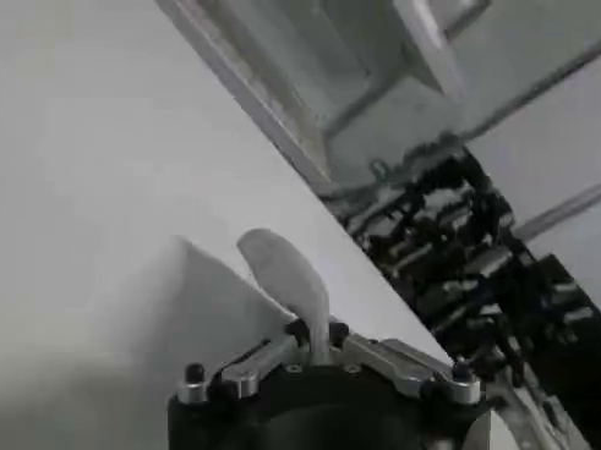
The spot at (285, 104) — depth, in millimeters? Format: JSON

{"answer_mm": 1060}

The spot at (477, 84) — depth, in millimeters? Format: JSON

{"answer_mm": 911}

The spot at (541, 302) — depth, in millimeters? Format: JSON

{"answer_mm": 1306}

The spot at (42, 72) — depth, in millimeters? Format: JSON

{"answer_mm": 238}

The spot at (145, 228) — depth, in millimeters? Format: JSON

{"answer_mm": 242}

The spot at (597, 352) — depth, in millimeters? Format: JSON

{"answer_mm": 1565}

